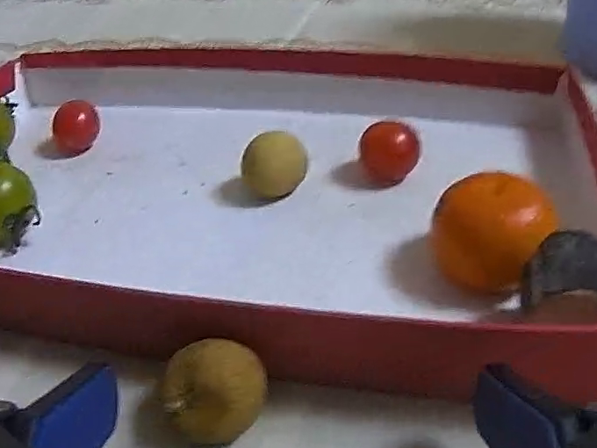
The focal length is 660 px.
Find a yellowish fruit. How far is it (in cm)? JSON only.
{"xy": [274, 163], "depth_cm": 26.5}
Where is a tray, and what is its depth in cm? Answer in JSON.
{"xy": [227, 311], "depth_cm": 17.2}
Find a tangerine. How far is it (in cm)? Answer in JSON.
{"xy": [493, 232], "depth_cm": 20.4}
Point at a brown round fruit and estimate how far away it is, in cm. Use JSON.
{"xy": [217, 392], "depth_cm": 16.2}
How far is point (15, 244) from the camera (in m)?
0.249
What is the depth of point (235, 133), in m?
0.328
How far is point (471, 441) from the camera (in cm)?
16.4
